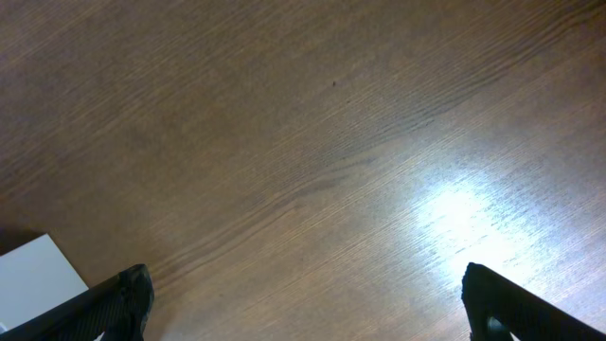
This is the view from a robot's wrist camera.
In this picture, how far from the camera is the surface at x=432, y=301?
Maybe 36.8cm.

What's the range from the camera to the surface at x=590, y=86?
It's 33.7cm away.

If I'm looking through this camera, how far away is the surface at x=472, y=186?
Depth: 34.7cm.

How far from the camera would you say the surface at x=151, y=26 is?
The surface at x=151, y=26 sits about 30.1cm away.

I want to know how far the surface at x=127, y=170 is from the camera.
Around 32.2cm.

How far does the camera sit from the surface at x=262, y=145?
I'd estimate 32.6cm.

